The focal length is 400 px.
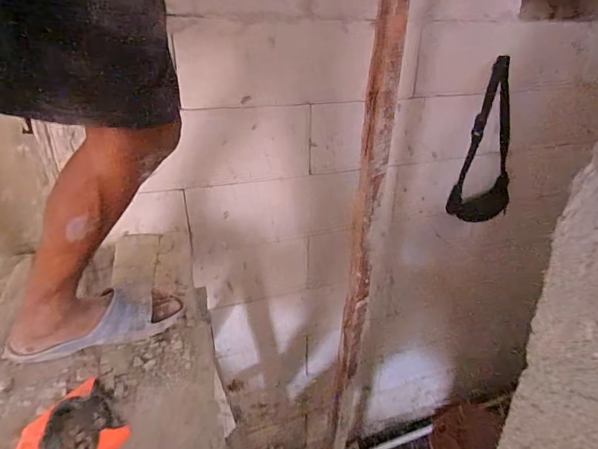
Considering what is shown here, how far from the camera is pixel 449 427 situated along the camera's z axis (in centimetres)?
179.0

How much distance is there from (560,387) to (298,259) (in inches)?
40.50

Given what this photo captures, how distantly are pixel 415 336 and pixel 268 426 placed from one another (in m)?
0.666

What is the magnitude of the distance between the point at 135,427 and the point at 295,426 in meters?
1.259

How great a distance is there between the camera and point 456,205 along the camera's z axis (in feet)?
4.243

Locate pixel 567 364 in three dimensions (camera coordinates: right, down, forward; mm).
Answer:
(196, 101, 288)

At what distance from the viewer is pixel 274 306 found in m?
1.358

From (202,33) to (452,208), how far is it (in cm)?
92.2

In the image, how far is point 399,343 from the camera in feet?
5.412

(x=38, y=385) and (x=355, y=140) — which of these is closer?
(x=38, y=385)

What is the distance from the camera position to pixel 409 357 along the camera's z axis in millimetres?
1697

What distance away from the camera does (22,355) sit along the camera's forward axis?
746 millimetres

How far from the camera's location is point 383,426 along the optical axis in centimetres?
198.2

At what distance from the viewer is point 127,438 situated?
24.80 inches

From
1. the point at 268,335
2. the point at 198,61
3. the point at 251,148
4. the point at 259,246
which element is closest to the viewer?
the point at 198,61

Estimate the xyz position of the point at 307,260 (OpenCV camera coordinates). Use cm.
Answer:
(3.2, 11.0, 131.7)

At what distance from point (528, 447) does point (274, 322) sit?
1105mm

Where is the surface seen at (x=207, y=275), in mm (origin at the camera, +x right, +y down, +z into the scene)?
(-254, 140, 1215)

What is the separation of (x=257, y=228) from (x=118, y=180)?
0.658 metres

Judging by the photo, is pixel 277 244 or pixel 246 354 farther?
pixel 246 354

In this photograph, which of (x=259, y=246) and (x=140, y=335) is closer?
(x=140, y=335)

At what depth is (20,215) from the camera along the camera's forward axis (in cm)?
99.2

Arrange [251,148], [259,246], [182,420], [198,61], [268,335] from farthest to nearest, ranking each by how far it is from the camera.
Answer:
[268,335] > [259,246] > [251,148] > [198,61] > [182,420]
